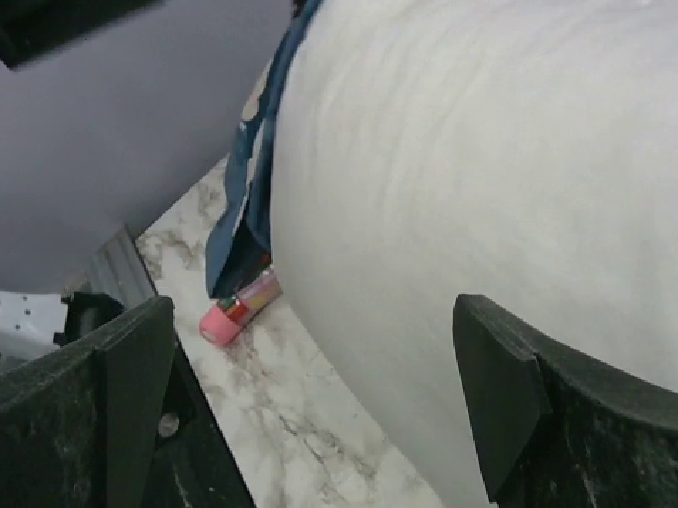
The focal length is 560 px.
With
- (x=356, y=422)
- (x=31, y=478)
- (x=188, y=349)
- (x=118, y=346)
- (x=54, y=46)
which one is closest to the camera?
(x=31, y=478)

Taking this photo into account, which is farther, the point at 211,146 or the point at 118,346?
the point at 211,146

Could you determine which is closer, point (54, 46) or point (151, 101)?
point (54, 46)

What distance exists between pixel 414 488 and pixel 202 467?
0.794 ft

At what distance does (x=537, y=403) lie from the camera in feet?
0.295

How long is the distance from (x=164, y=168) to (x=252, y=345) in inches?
14.34

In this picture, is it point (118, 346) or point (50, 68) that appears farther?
point (50, 68)

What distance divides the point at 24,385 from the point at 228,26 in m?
0.786

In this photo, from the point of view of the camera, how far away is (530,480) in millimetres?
95

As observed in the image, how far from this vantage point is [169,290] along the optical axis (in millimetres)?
768

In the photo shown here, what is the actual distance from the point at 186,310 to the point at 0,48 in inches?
19.19

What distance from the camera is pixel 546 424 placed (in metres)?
0.088

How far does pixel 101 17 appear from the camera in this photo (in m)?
0.286

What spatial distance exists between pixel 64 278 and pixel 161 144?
10.77 inches

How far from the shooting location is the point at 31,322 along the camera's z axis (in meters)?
0.566

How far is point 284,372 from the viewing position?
2.008ft

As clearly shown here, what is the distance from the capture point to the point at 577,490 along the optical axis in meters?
0.077

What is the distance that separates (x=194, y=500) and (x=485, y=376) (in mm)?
552

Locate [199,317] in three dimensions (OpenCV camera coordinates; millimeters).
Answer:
(-177, 80, 715)

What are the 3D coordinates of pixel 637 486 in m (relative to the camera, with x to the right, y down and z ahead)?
(0.033, 0.026, 0.062)

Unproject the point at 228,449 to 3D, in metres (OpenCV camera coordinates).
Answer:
(-0.118, 0.207, 0.600)

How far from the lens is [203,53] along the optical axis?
0.790 m

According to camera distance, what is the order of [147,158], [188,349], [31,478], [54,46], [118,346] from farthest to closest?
[147,158], [188,349], [54,46], [118,346], [31,478]
